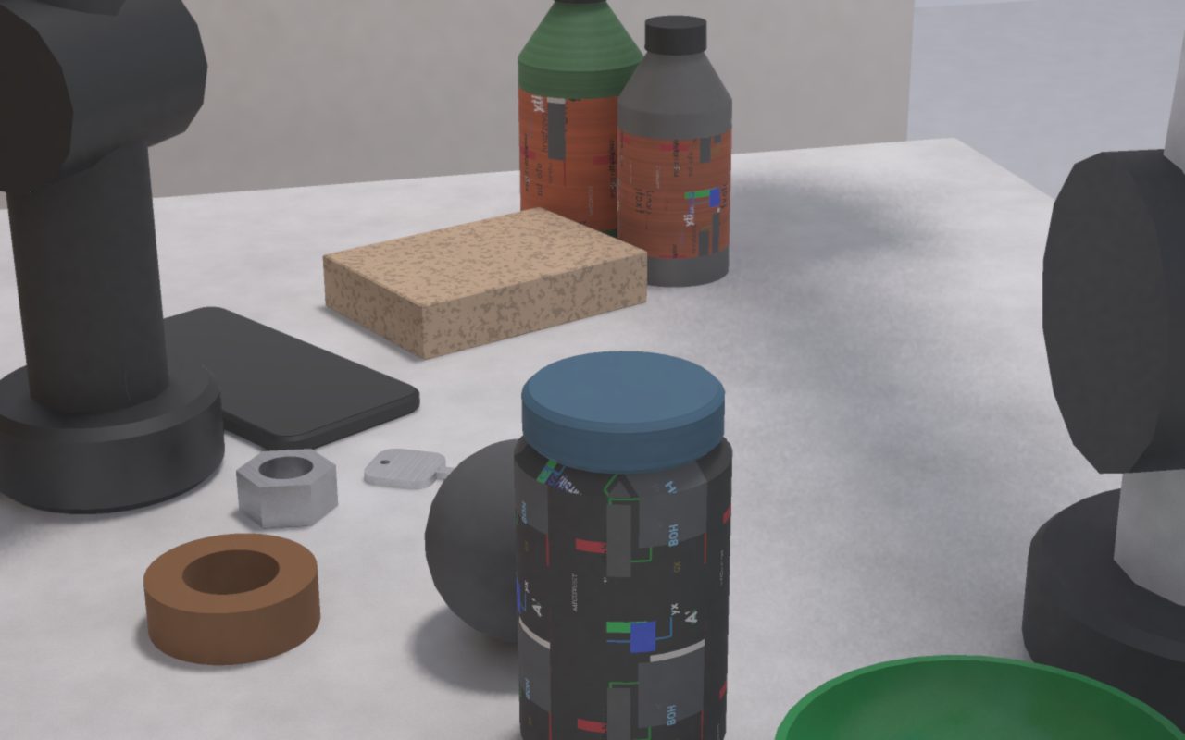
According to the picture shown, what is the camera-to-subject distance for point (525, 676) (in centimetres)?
57.6

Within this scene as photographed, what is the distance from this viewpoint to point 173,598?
643mm

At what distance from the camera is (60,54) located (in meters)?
0.68

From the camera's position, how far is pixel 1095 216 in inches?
23.18

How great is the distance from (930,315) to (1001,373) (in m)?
0.07

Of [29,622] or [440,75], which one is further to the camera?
[440,75]

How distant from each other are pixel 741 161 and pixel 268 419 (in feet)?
1.51

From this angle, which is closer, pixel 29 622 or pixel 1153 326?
pixel 1153 326

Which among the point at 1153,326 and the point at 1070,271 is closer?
the point at 1153,326

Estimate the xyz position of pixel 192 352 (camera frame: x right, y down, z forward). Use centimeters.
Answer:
(-17.6, -0.8, 87.5)

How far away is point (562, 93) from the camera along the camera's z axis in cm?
98.5

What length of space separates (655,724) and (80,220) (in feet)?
0.98

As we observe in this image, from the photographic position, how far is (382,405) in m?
0.82

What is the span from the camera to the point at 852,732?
56.3 centimetres

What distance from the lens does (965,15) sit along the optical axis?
551.7cm

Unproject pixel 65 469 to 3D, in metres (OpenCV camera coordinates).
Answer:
(-0.195, 0.037, 0.733)

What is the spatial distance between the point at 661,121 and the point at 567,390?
416 millimetres
